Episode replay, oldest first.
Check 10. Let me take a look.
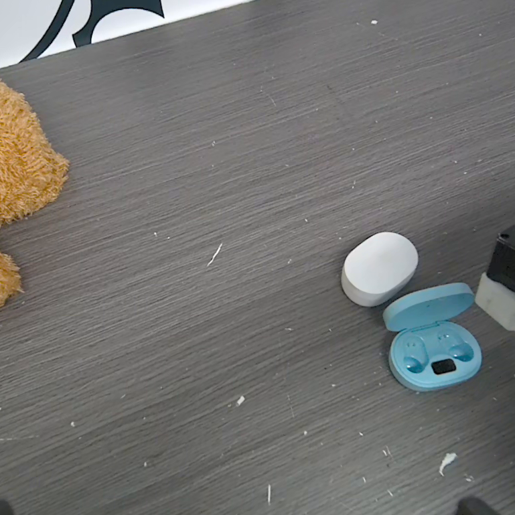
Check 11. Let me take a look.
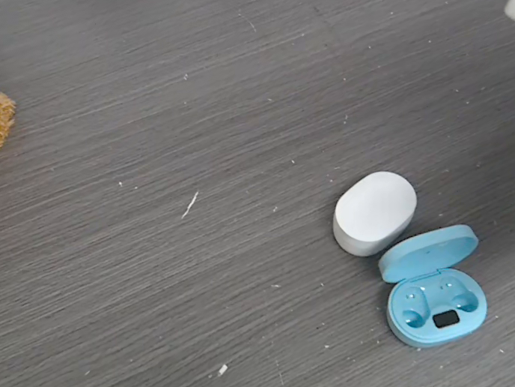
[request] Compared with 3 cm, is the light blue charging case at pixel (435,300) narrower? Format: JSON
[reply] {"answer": false}
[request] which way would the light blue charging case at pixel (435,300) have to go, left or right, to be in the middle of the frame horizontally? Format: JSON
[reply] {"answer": "left"}
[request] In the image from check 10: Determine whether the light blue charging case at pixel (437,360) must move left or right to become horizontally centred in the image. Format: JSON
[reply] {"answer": "left"}
